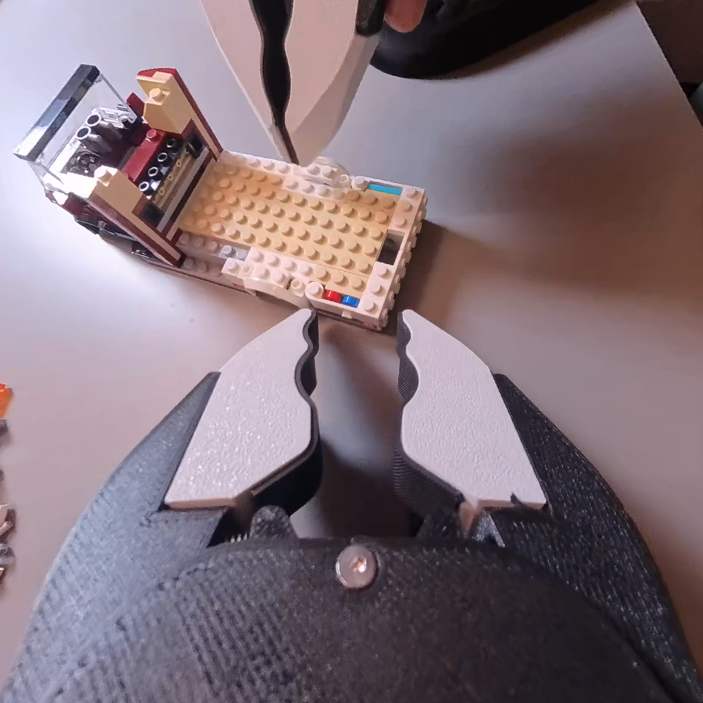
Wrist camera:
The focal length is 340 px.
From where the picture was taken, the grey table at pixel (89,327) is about 0.17 meters away.
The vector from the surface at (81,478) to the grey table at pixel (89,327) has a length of 0.07 meters.
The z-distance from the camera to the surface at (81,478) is 0.15 meters.
